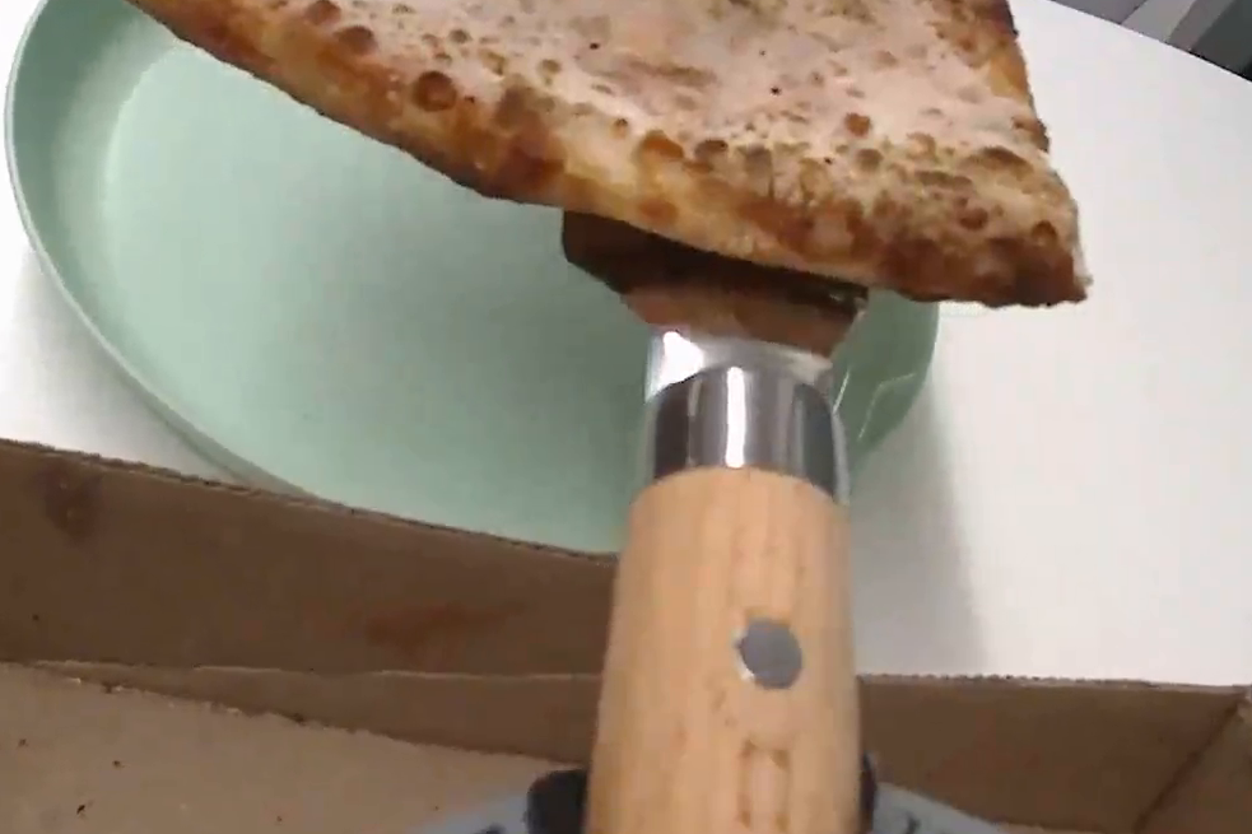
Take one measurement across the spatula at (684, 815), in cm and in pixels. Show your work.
Physical size ≈ 2.1 cm
Endpoints: (586, 818), (860, 810)
Size in the image = √((860 - 586)² + (818 - 810)²) = 274 px
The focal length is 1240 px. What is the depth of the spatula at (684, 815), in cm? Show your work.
Depth = focal length × physical size / size in the image = 1240 × 2.1 / 274 = 9.5 cm
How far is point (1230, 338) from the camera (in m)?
0.34
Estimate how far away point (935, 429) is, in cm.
27.3
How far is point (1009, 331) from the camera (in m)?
0.30
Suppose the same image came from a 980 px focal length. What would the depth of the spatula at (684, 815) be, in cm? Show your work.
Depth = focal length × physical size / size in the image = 980 × 2.1 / 274 = 7.5 cm
